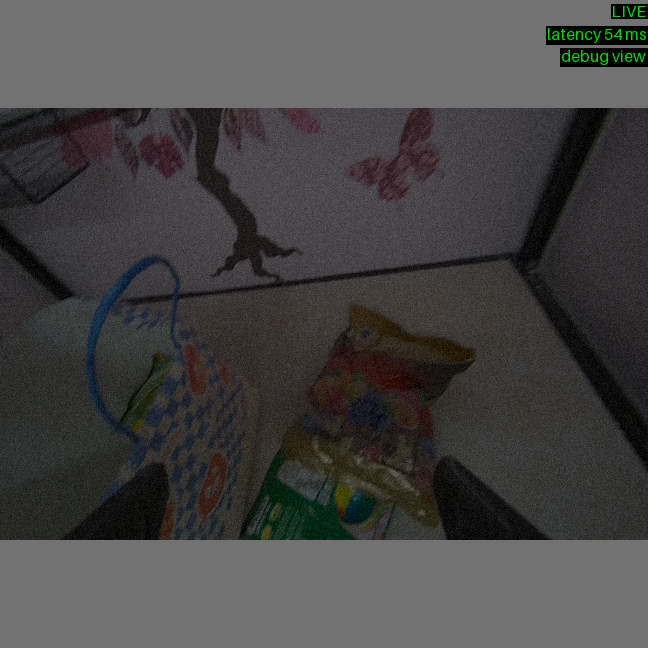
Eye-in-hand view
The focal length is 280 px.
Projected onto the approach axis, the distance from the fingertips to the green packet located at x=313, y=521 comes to 13.5 centimetres.
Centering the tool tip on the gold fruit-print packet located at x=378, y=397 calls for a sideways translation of 10.0 centimetres right.
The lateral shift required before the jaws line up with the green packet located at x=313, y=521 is 1.4 centimetres right.
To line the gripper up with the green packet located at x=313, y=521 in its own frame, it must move 26.7 centimetres down.
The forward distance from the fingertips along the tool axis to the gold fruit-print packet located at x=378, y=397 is 22.5 centimetres.
